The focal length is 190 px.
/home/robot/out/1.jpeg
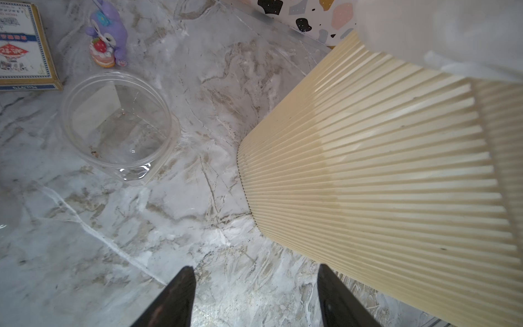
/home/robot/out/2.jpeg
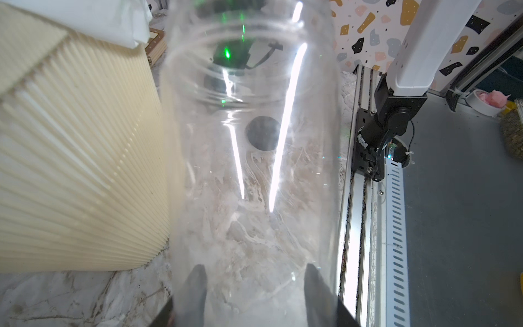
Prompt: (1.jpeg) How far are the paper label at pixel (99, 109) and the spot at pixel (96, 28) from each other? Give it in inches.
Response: Around 3.5 inches.

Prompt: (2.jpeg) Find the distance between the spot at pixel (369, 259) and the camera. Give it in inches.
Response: Around 13.5 inches.

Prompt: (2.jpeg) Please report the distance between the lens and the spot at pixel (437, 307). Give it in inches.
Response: Around 12.4 inches.

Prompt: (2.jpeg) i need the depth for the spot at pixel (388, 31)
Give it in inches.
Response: Around 22.0 inches.

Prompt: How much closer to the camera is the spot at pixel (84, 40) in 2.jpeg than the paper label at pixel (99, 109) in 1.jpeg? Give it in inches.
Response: 6.2 inches.

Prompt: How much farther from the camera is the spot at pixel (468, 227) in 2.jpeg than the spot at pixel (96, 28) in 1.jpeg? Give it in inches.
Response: 7.3 inches.

